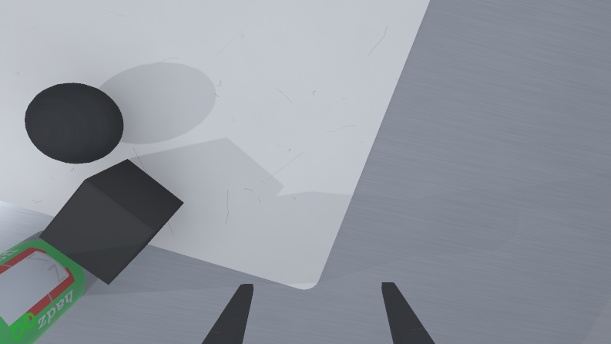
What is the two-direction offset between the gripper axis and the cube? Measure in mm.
left: 105mm, up: 25mm
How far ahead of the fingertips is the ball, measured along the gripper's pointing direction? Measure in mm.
29mm
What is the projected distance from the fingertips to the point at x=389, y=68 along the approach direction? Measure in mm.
69mm
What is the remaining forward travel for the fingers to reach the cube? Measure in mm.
23mm
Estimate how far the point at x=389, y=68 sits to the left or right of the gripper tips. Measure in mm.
right: 43mm
